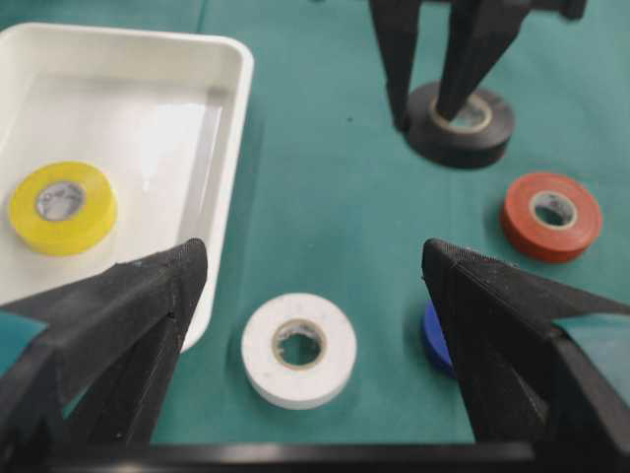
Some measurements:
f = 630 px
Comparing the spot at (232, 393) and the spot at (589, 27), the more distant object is the spot at (589, 27).
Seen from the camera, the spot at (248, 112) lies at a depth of 0.547 metres.
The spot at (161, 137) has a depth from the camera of 0.528 metres.
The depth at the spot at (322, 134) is 0.537 metres.
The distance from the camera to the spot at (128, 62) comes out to 0.550 metres.
